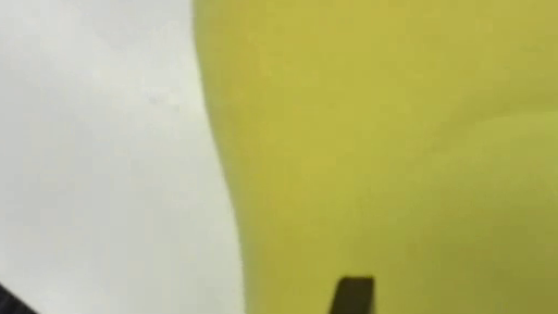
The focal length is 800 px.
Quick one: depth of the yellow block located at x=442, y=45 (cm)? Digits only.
18.8
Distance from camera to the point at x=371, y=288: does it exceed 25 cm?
No.
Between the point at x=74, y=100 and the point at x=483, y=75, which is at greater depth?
point at x=74, y=100
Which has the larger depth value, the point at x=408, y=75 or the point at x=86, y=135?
point at x=86, y=135
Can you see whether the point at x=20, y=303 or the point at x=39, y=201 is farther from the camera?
point at x=20, y=303
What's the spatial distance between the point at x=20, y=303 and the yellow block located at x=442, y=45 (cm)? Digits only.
96.5
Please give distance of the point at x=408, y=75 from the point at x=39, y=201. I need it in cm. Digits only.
13.5
